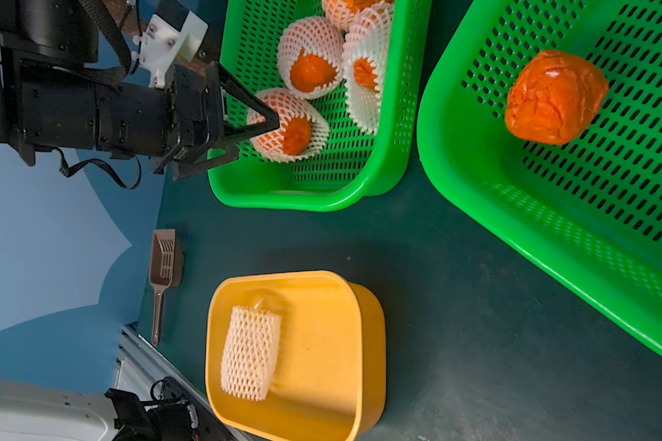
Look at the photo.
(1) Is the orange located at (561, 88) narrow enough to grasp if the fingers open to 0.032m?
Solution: No
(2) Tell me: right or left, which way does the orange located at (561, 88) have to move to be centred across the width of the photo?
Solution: left
